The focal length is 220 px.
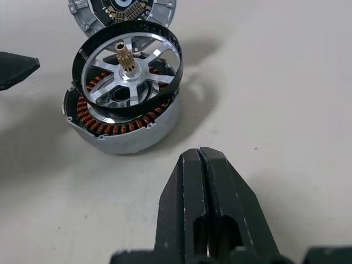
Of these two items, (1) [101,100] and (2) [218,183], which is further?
(1) [101,100]

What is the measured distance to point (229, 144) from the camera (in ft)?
0.559

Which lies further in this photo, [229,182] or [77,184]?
[77,184]

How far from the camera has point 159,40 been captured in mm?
184

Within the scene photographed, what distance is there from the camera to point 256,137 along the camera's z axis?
0.171 m

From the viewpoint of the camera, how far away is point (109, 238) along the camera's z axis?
0.144 meters

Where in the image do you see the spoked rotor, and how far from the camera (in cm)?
[129,74], 16.6 cm

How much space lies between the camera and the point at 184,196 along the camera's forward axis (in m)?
0.065

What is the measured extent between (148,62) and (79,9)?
75mm

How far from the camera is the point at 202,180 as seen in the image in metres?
0.071

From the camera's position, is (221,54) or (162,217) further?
(221,54)

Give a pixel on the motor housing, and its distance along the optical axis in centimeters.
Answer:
[120, 135], 15.1 centimeters

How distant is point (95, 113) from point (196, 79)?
0.101 metres

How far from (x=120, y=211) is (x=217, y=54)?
178mm

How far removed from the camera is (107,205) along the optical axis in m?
0.157

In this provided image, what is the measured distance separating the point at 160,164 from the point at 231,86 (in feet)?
0.328

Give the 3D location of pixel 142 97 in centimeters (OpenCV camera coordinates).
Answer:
(-2.3, -2.5, 16.2)

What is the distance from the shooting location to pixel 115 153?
168mm

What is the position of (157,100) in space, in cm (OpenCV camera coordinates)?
(-1.1, -2.1, 15.4)
